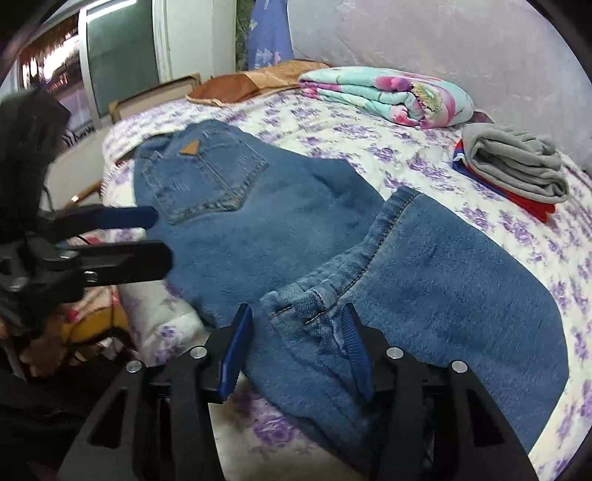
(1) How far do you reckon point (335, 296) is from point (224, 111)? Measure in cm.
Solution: 55.6
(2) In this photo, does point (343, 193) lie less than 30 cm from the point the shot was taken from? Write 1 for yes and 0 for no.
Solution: 1
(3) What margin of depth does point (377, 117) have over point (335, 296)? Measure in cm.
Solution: 31.3
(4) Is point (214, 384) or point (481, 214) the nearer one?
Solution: point (214, 384)
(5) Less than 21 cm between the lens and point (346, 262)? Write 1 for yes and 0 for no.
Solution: 1
